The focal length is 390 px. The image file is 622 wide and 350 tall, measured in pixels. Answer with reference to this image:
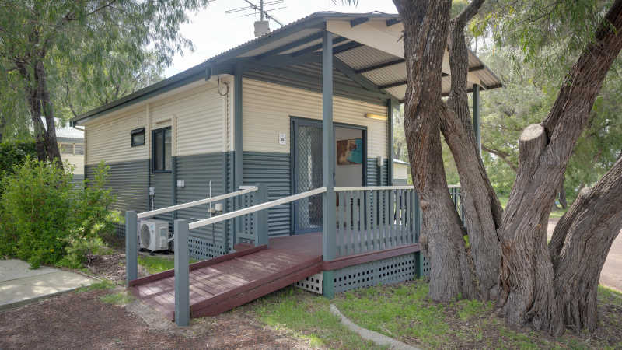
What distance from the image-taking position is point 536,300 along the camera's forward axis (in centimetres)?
359

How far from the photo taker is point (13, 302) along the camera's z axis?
14.0 ft

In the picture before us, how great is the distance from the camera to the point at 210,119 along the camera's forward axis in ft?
21.5

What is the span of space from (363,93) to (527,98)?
10227 mm

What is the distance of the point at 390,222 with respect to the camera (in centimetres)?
543

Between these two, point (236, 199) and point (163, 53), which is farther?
point (163, 53)

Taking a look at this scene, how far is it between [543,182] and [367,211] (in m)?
2.10

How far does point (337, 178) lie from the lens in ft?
26.9

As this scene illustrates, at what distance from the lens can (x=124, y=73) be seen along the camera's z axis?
11.4 meters

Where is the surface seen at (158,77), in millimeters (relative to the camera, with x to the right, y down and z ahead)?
(-10107, -6488, 25750)

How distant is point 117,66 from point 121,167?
2.82 m

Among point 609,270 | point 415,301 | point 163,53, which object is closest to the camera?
point 415,301

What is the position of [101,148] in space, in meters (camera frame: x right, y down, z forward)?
(-5.68, -0.73, 10.49)

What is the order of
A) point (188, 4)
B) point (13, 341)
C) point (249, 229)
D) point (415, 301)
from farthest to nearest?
point (188, 4)
point (249, 229)
point (415, 301)
point (13, 341)

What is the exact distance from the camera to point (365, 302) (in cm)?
446

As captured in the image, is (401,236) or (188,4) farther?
(188,4)

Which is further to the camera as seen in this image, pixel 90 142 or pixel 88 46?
pixel 90 142

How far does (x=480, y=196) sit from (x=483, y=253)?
634 mm

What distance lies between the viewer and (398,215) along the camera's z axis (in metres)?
5.69

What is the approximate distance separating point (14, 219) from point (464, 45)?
757cm

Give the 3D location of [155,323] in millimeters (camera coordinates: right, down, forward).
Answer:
(-1489, 1422, 3699)

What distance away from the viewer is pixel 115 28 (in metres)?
8.81

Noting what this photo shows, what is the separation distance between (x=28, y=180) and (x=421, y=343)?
6455mm
